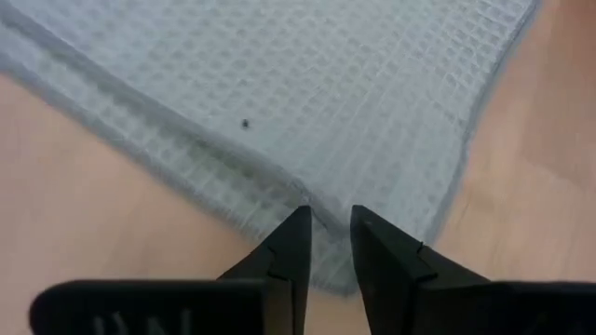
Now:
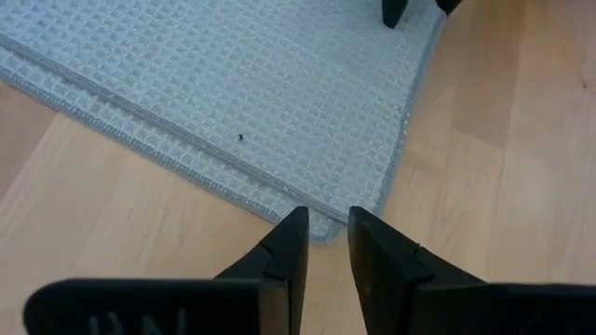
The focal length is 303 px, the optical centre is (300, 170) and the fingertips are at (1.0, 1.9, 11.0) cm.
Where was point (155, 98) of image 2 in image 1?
[134, 64]
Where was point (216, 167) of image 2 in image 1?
[206, 171]
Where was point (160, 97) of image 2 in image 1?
[141, 64]
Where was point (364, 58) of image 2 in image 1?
[421, 50]
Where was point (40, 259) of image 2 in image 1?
out of view
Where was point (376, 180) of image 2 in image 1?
[427, 211]
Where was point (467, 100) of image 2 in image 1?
[544, 121]
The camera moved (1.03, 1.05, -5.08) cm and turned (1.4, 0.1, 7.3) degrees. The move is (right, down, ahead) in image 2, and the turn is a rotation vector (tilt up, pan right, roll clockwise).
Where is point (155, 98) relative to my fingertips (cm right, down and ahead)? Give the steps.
Same point in image 1: (134, 64)
Lens distortion: small
Without the rotation = (134, 64) rotated by (-1.4, -0.1, -7.3) degrees = (123, 94)
Shift in x = 123 - 155 = -32 px
Pixels from centre = 123 - 300 = -177 px
Depth = (focal length * move right - pixels from centre * move ahead) / shift = (303 * 1.03 - (-177) * (-5.08)) / (-32) = (312.09 - 899.16) / (-32) = -587.07 / (-32) = 18.3 cm
Right of the camera = (x - centre x) * depth / focal length = (155 - 300) * 18.3 / 303 = -8.8 cm
Down from the camera = (y - centre y) * depth / focal length = (98 - 170) * 18.3 / 303 = -4.3 cm
Offset = (right, down, depth) - fingertips = (-8.8, -4.3, 18.3) - (1.0, 1.9, 11.0) = (-9.8, -6.2, 7.3) cm
Between the fingers? no
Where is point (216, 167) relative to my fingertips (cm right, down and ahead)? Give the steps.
Same point in image 1: (206, 171)
Lens distortion: small
Without the rotation = (206, 171) rotated by (-1.4, -0.1, -7.3) degrees = (207, 190)
Shift in y = 190 - 167 = 23 px
Pixels from centre = 190 - 170 = 20 px
Depth = (focal length * move down - pixels from centre * move ahead) / shift = (303 * 1.05 - 20 * (-5.08)) / 23 = (318.15 - (-101.6)) / 23 = 419.75 / 23 = 18.2 cm
Right of the camera = (x - centre x) * depth / focal length = (216 - 300) * 18.2 / 303 = -5.0 cm
Down from the camera = (y - centre y) * depth / focal length = (167 - 170) * 18.2 / 303 = -0.2 cm
Offset = (right, down, depth) - fingertips = (-5.0, -0.2, 18.2) - (1.0, 1.9, 11.0) = (-6.0, -2.1, 7.2) cm
Between the fingers? no
